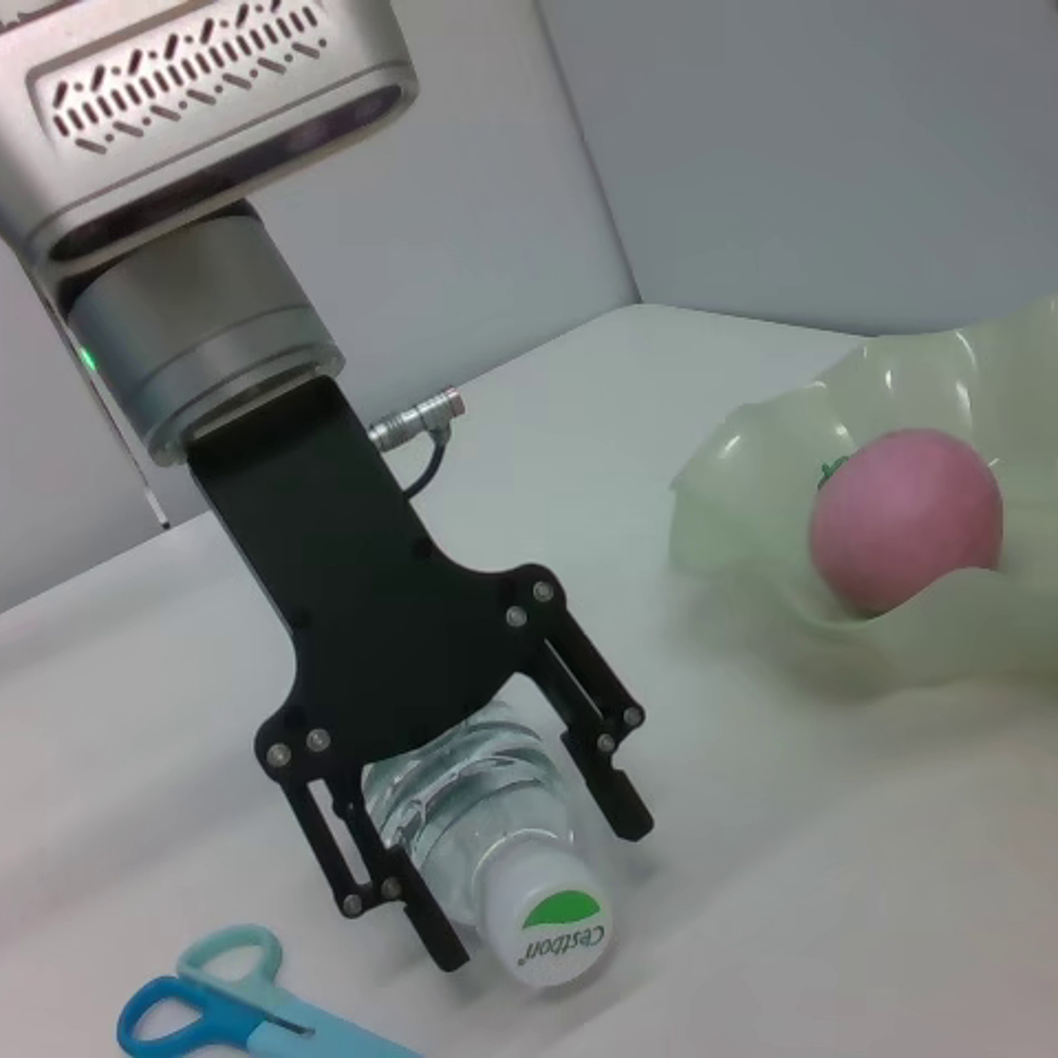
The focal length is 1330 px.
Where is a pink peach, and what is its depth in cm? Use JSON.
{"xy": [904, 519], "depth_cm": 43.8}
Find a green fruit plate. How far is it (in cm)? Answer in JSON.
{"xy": [761, 472], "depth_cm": 52.2}
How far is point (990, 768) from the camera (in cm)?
38.7
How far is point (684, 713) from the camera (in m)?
0.462
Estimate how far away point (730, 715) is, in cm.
45.2
